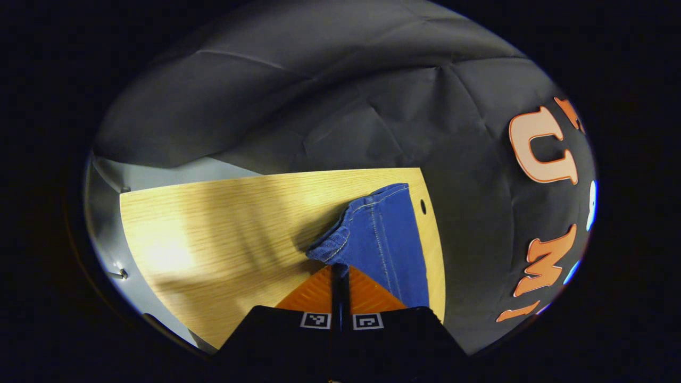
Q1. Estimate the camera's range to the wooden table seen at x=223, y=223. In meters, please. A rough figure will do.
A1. 0.12 m

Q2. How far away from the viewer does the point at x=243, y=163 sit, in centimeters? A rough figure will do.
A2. 88 cm

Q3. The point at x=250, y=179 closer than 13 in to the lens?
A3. Yes

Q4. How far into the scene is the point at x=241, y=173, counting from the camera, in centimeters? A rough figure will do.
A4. 90 cm

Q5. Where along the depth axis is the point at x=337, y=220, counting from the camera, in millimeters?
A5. 218 mm

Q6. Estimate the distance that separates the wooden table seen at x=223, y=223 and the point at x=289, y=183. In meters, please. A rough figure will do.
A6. 0.09 m

